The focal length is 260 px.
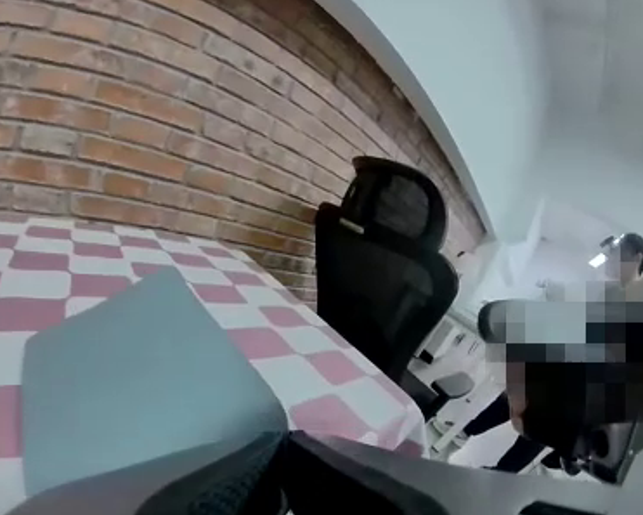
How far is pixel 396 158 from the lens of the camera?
1.06 meters

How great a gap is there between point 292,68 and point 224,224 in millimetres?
447

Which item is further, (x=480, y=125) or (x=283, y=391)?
(x=480, y=125)

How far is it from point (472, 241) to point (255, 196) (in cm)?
220.2

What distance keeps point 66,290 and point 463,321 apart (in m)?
1.69

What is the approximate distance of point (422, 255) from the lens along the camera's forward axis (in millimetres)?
522

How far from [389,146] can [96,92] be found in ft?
3.05

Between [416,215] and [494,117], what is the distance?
117.7 centimetres

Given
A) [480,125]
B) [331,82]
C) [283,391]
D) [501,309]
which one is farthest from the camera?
[480,125]

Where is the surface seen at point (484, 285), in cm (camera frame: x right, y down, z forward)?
(155.9, 21.9, 235.2)

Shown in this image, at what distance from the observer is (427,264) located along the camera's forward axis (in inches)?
20.20

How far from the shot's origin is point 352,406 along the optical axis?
27.6cm

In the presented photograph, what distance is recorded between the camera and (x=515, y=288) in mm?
2329

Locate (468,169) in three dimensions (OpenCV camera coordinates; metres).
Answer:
(0.740, -0.456, 1.262)

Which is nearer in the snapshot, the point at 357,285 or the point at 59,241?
the point at 59,241

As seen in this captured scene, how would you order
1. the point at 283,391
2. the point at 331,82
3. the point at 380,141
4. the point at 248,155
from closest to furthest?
1. the point at 283,391
2. the point at 248,155
3. the point at 331,82
4. the point at 380,141

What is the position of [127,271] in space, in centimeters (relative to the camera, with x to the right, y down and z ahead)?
(-29.2, 1.2, 33.4)

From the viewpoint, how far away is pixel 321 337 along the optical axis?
0.41 meters

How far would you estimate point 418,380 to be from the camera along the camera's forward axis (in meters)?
0.88

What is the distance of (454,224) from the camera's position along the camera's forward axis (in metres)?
1.81

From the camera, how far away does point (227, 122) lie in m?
0.57

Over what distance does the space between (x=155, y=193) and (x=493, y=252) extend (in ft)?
9.19

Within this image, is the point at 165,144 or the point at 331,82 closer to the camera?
the point at 165,144
